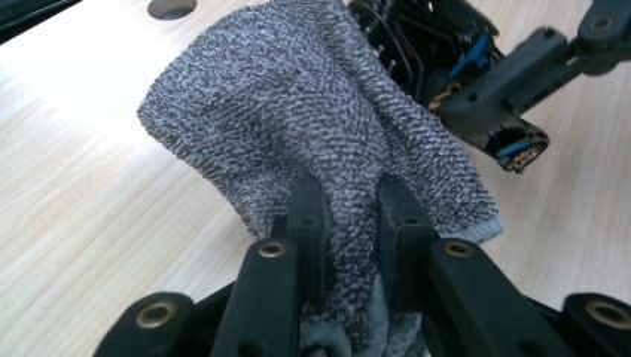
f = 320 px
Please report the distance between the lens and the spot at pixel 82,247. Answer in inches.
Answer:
~7.9 inches.
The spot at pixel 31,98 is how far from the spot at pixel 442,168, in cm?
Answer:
~32.5 centimeters.
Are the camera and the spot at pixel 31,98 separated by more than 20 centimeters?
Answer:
Yes.
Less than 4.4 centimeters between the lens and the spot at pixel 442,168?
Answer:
No.
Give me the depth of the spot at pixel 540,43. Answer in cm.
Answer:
~9.9 centimeters.
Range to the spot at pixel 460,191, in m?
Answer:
~0.094 meters.
